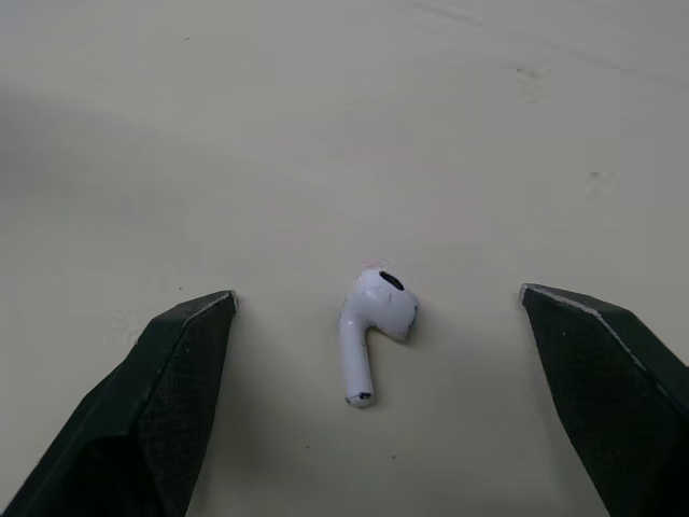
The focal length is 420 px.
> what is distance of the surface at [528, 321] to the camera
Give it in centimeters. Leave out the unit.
10.4
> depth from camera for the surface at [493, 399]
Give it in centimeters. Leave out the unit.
9.4
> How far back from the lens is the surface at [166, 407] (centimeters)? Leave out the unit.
6.3
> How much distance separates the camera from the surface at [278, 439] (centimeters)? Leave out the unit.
8.8
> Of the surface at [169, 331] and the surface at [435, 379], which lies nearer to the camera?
surface at [169, 331]
